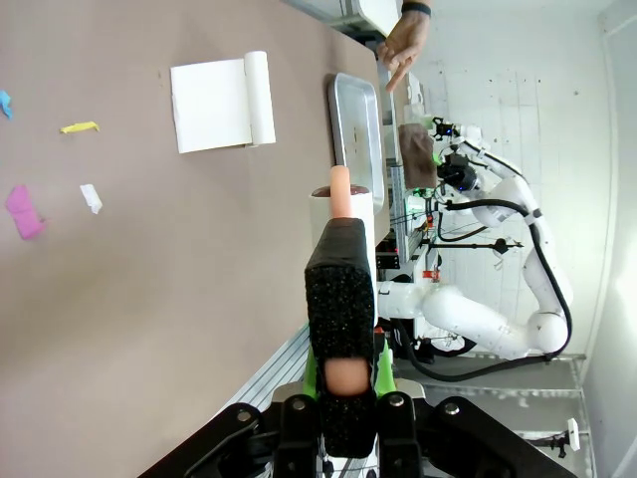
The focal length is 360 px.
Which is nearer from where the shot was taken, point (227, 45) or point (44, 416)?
point (44, 416)

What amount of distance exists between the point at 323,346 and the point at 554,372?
179.37 inches

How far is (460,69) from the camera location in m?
3.116

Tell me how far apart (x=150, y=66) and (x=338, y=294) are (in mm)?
366

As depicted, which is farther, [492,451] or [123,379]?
[123,379]

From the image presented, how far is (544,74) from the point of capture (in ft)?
8.987

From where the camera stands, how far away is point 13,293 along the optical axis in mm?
215

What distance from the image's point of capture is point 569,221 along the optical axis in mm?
3088

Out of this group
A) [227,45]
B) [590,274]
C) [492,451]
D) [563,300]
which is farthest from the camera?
[590,274]

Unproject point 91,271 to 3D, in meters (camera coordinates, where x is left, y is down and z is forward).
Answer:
(0.210, 0.025, 0.288)

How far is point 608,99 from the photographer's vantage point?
2487 mm

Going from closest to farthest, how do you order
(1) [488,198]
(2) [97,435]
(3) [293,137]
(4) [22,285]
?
(4) [22,285] → (2) [97,435] → (3) [293,137] → (1) [488,198]

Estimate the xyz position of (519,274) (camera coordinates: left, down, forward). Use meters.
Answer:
(-2.148, 0.321, 3.469)

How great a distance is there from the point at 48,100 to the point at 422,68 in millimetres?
3703

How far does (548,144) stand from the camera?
296.8 centimetres

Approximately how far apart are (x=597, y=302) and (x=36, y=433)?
448.4 centimetres

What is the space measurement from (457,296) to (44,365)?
3.230 feet

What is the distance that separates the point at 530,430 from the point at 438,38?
402.3 centimetres

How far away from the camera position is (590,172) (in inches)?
111.31

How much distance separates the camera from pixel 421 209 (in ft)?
7.098

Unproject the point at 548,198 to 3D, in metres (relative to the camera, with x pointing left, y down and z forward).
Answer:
(-2.333, -0.464, 3.138)

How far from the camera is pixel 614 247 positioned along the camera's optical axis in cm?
282.3

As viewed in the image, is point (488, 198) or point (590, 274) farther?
point (590, 274)
